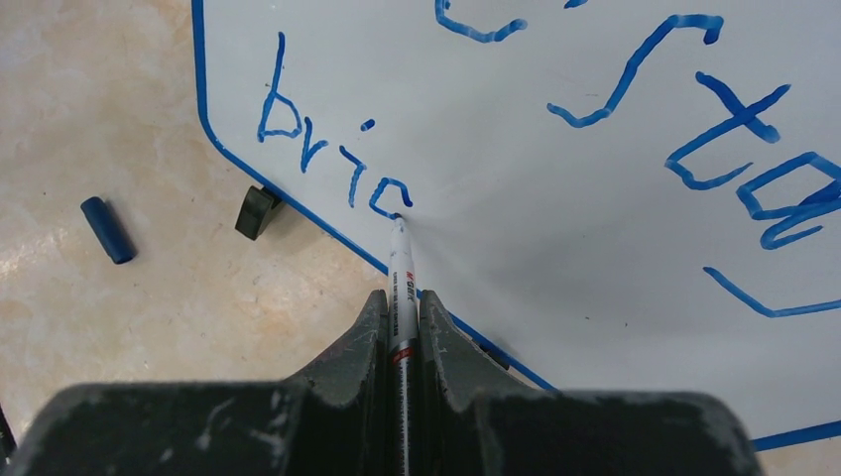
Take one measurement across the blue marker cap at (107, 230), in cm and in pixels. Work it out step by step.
Physical span: about 4.2 cm
Endpoints: (90, 199), (125, 261)
Apparent span = sqrt((125 - 90)^2 + (261 - 199)^2) = 71 px
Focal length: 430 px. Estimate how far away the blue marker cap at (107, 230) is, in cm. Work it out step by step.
Distance from the camera = focal length * physical span / apparent span = 430 * 4.2 / 71 = 25.4 cm
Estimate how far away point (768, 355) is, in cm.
14.9
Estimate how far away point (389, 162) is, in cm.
18.1
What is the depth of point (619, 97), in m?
0.124
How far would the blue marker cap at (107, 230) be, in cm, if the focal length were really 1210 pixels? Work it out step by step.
Distance from the camera = focal length * physical span / apparent span = 1210 * 4.2 / 71 = 71.6 cm
